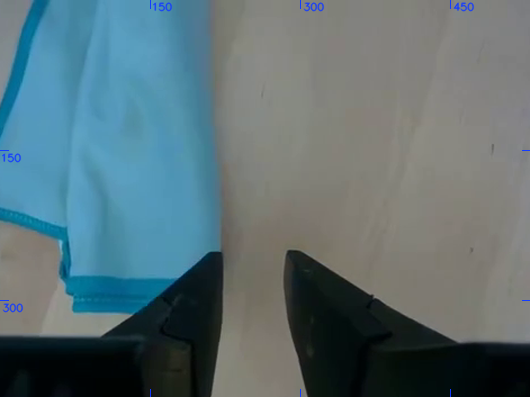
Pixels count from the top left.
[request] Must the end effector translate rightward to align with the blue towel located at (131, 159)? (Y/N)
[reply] N.
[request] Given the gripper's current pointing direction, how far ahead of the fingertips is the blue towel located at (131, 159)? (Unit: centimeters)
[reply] Only counting the approach direction, the blue towel located at (131, 159) is forward of the fingertip plane by 6.8 cm.
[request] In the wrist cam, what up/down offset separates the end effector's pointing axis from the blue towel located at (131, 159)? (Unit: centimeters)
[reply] The vertical component of the blue towel located at (131, 159)'s offset from the gripper axis, in the wrist image, is 1.9 cm up.
